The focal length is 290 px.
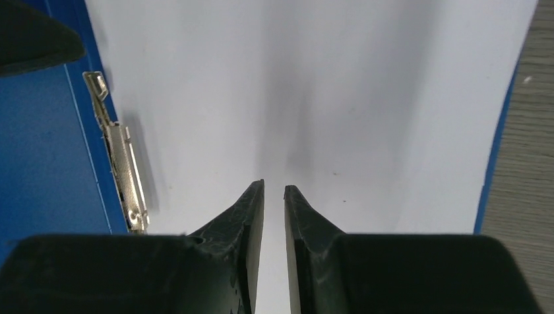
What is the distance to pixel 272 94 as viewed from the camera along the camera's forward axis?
6.33 inches

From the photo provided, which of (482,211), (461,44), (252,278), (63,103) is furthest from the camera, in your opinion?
(63,103)

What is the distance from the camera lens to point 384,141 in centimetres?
15.8

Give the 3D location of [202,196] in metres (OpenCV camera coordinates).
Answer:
(-0.050, 0.027, 0.194)

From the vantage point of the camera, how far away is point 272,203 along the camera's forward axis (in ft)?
0.607

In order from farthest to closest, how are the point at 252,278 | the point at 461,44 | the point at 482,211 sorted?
the point at 482,211
the point at 461,44
the point at 252,278

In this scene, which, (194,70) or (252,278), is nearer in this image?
(252,278)

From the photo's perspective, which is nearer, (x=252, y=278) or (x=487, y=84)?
(x=252, y=278)

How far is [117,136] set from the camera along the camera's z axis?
0.571 feet

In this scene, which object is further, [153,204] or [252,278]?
[153,204]

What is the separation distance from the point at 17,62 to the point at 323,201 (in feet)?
0.542

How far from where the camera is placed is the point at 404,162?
0.160 meters

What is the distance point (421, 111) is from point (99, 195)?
0.734 ft

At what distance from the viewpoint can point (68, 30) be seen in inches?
5.50

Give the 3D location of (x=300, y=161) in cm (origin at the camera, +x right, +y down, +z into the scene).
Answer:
(1.4, 0.3, 17.2)

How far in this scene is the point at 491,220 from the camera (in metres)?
0.164

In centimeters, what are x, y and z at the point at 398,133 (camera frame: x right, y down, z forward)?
(6.7, -1.3, 15.5)

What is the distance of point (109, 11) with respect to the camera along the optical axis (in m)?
0.163

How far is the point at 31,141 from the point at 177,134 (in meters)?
0.118

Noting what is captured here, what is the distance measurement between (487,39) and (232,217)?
0.142 metres

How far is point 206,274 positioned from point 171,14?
6.12 inches

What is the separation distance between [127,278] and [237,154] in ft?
0.485

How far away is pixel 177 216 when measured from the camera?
203mm
